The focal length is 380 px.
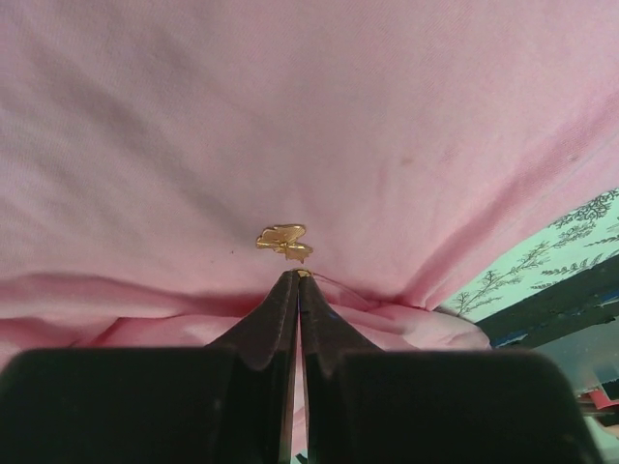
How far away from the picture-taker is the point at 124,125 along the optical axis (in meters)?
0.107

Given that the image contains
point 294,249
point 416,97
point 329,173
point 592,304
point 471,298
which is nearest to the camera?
point 416,97

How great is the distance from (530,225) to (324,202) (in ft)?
0.341

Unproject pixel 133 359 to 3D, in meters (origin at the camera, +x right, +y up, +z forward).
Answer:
(-0.015, -0.011, 0.033)

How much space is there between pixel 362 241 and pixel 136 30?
0.119m

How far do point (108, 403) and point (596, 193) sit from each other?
0.197 m

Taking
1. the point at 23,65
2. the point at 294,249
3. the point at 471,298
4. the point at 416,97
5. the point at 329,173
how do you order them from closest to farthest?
the point at 23,65, the point at 416,97, the point at 329,173, the point at 294,249, the point at 471,298

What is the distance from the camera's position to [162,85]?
100mm

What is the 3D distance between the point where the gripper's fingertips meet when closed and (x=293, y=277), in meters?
0.013

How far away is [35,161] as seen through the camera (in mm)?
112

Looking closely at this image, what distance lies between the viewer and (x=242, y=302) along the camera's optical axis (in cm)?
20.4

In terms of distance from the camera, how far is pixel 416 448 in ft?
0.095

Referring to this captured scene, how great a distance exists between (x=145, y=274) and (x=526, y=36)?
0.164 m

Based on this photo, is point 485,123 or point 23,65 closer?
point 23,65

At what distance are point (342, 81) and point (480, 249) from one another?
119mm

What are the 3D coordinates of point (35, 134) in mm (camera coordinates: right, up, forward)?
(-74, 28, 104)

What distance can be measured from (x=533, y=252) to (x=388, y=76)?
15.7cm

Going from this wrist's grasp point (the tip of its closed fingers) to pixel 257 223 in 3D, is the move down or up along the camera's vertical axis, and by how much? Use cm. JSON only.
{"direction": "up", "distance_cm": 2.3}

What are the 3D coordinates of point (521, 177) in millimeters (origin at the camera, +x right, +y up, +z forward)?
(86, 23, 148)

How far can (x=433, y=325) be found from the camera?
0.227 meters

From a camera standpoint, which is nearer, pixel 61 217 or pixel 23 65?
pixel 23 65

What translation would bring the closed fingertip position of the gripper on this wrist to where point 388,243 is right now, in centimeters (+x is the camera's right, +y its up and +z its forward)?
(4.2, 1.5, 2.8)

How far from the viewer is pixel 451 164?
0.460ft

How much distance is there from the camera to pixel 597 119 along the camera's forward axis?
0.127 m

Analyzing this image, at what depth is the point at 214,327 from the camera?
18.1 cm

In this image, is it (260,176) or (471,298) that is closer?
(260,176)

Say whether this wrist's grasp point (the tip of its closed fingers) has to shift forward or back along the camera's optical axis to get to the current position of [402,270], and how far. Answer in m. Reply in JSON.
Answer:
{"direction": "forward", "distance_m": 0.051}
